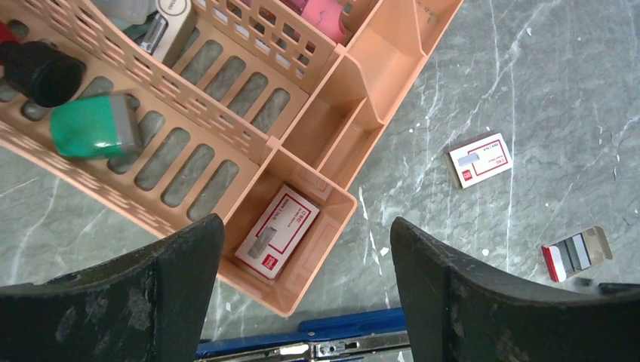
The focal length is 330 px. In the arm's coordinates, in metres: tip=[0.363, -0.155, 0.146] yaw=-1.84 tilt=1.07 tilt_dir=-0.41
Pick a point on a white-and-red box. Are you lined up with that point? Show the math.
White-and-red box: pixel (287, 218)
Where the gripper would land if lowered straight down: (275, 228)
Error right in the image ≈ 0.009 m
Error up in the image ≈ 0.009 m
Image right, in the arm's axes = (cos(yaw), sin(yaw)) = (cos(-1.84), sin(-1.84)) = (-0.266, -0.964)
Image up, in the arm's axes = (-sin(yaw), cos(yaw)) = (0.964, -0.266)
Move = error right × image right + error up × image up = 0.009 × (-0.266, -0.964) + 0.009 × (0.964, -0.266) = (0.006, -0.011) m
Target = tip + move = (0.363, -0.155) + (0.006, -0.011) = (0.369, -0.166) m
Length of the move = √(0.006² + (-0.011)²) = 0.013 m
Lined up (within 0.02 m)? 0.013 < 0.02, so yes
